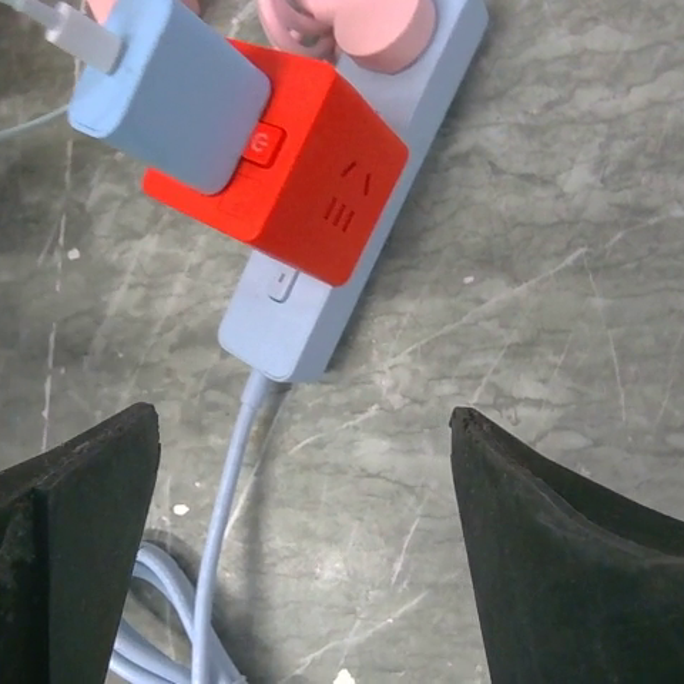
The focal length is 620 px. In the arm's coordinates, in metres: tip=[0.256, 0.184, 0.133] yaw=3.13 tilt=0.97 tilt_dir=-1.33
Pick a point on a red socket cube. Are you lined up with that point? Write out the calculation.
Red socket cube: at (309, 164)
Where the gripper would land if lowered straight down: (412, 399)
Gap right in the picture ≈ -0.011 m
Gap up in the picture ≈ 0.074 m
Picture right, in the arm's axes = (cos(yaw), sin(yaw)) = (cos(3.13), sin(3.13)) = (-1.000, 0.012)
Picture up, in the arm's axes = (-sin(yaw), cos(yaw)) = (-0.012, -1.000)
Move = gap right × picture right + gap up × picture up = -0.011 × (-1.000, 0.012) + 0.074 × (-0.012, -1.000) = (0.010, -0.074) m
Target = tip + move = (0.256, 0.184) + (0.010, -0.074) = (0.266, 0.110) m
Length of the move = √(0.010² + (-0.074)²) = 0.075 m
Lined up (within 0.02 m)? 0.075 ≥ 0.02, so no
